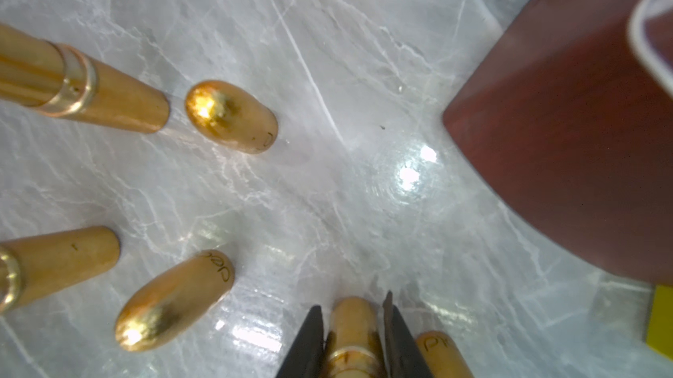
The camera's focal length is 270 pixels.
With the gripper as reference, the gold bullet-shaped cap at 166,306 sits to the left.
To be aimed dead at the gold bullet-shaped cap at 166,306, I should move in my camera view up.
